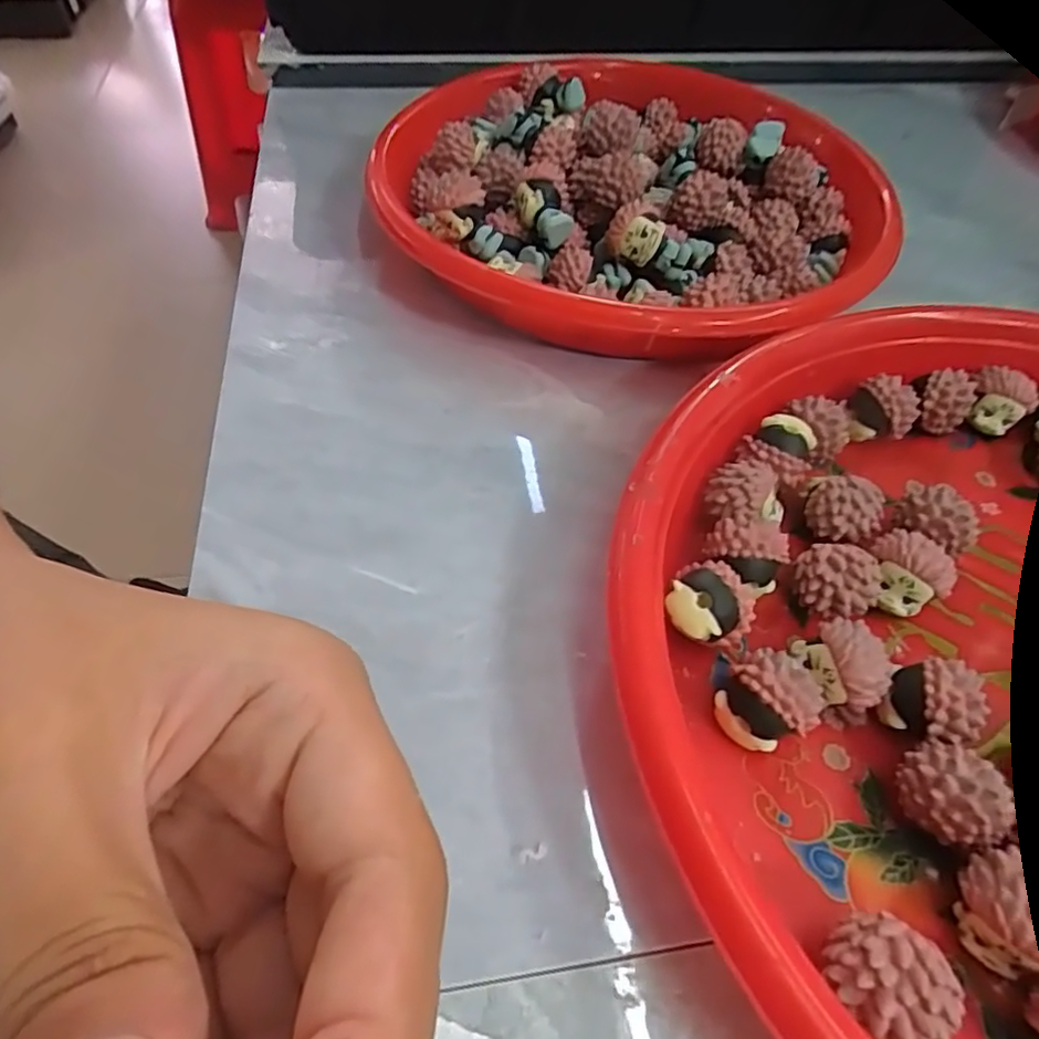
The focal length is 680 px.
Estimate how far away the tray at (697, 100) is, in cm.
26.3
